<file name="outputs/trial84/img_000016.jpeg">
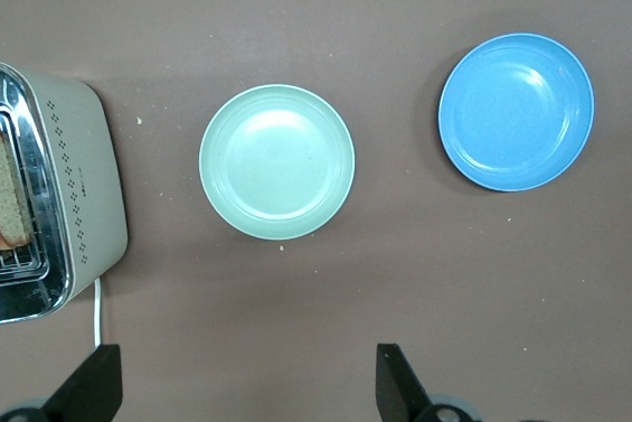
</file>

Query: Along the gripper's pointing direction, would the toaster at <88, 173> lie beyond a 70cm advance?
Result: no
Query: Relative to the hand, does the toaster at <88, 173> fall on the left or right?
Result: From what I can see, left.
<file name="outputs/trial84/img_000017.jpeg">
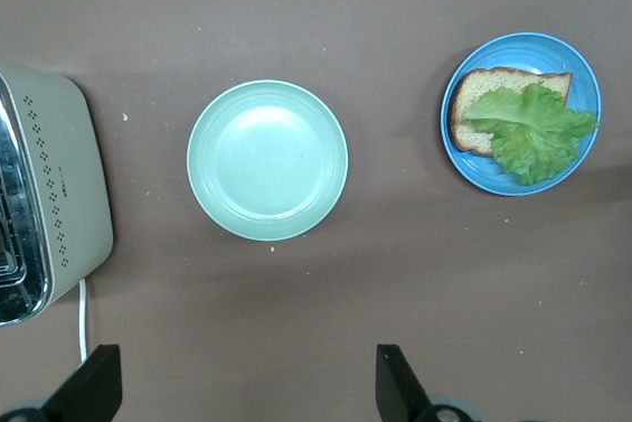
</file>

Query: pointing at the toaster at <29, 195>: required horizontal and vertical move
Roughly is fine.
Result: Shift 21cm left and 4cm up.
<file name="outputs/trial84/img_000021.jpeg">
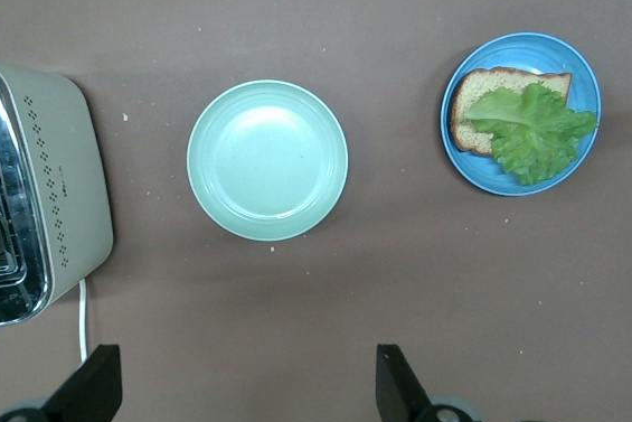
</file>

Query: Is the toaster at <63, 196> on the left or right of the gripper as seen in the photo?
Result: For the toaster at <63, 196>, it's left.
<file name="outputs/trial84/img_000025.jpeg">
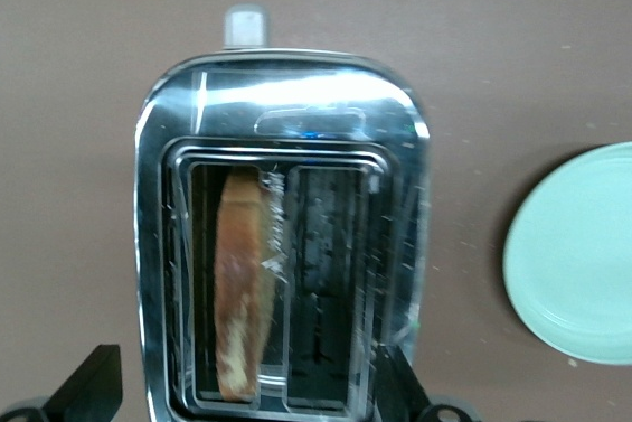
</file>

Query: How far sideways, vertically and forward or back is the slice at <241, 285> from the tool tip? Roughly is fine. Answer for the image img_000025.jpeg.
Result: 0cm left, 2cm up and 2cm forward to get there.
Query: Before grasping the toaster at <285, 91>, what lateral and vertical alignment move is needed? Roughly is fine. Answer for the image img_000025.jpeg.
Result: Translate 1cm right and 10cm up.
